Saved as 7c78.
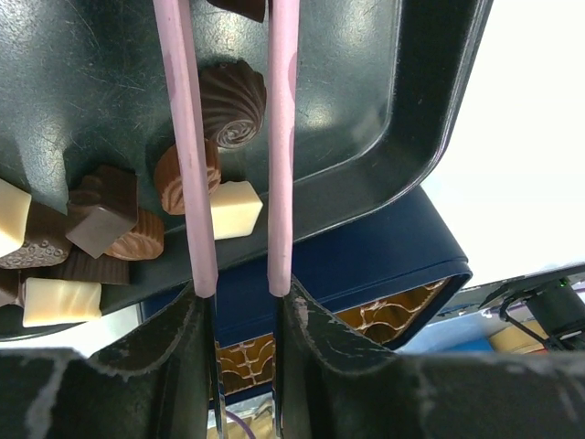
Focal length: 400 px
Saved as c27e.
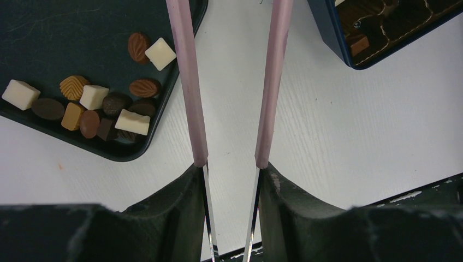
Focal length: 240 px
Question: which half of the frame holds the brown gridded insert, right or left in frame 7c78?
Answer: right

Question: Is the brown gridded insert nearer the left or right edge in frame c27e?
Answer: right

